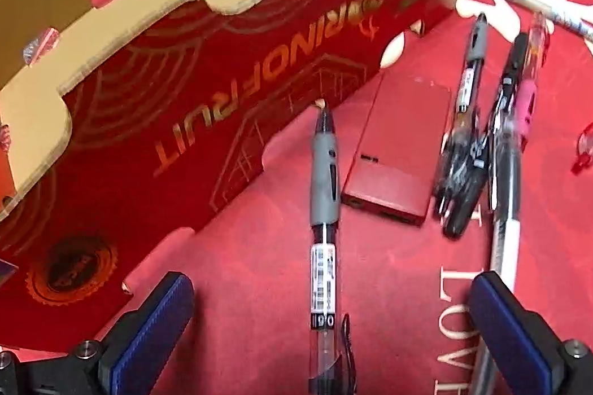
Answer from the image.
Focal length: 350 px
Suppose the red case at (394, 163) gets bumped leftward in the photo. Does that move it toward the centre?
a: yes
b: no
-> a
Is there more horizontal room between the cardboard box at (64, 163) and the left edge of the photo than between it and the right edge?
a: no
b: yes
-> a
